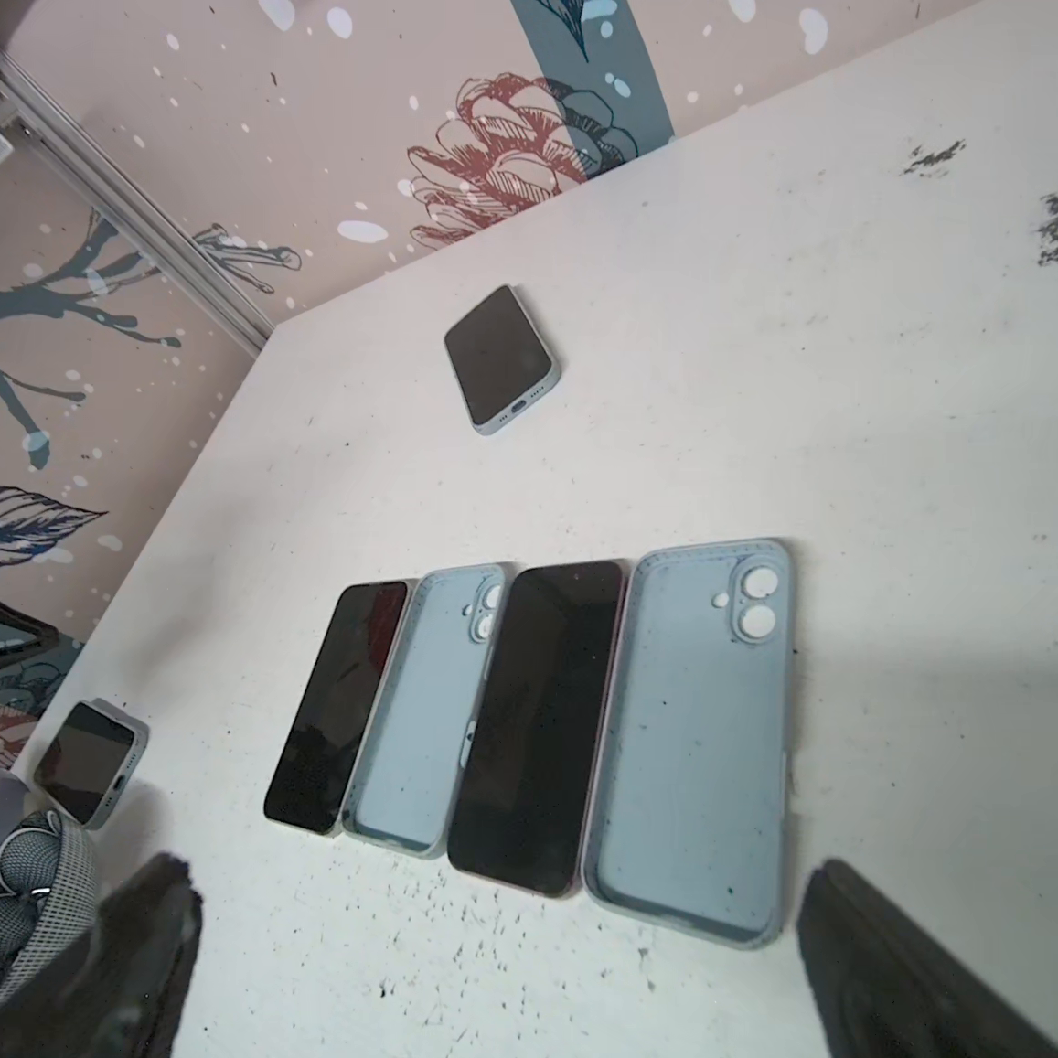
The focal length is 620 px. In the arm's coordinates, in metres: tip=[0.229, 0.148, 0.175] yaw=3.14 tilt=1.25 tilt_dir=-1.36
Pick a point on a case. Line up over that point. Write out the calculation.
Case: at (683, 851)
Going straight down, the gripper lands at: (778, 1006)
Gap right in the image ≈ -0.021 m
Gap up in the image ≈ 0.047 m
Image right, in the arm's axes = (cos(yaw), sin(yaw)) = (cos(3.14), sin(3.14)) = (-1.000, 0.002)
Image up, in the arm's axes = (-sin(yaw), cos(yaw)) = (-0.002, -1.000)
Move = gap right × image right + gap up × image up = -0.021 × (-1.000, 0.002) + 0.047 × (-0.002, -1.000) = (0.021, -0.047) m
Target = tip + move = (0.229, 0.148) + (0.021, -0.047) = (0.250, 0.101) m
Distance to move = √(0.021² + (-0.047)²) = 0.051 m
Already lined up (within 0.02 m)? 0.051 ≥ 0.02, so no
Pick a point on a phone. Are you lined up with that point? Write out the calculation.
Phone: at (537, 725)
Going straight down, the gripper lands at: (778, 1006)
Gap right in the image ≈ -0.078 m
Gap up in the image ≈ 0.108 m
Image right, in the arm's axes = (cos(yaw), sin(yaw)) = (cos(3.14), sin(3.14)) = (-1.000, 0.002)
Image up, in the arm's axes = (-sin(yaw), cos(yaw)) = (-0.002, -1.000)
Move = gap right × image right + gap up × image up = -0.078 × (-1.000, 0.002) + 0.108 × (-0.002, -1.000) = (0.078, -0.108) m
Target = tip + move = (0.229, 0.148) + (0.078, -0.108) = (0.307, 0.040) m
Distance to move = √(0.078² + (-0.108)²) = 0.133 m
Lined up (within 0.02 m)? 0.133 ≥ 0.02, so no
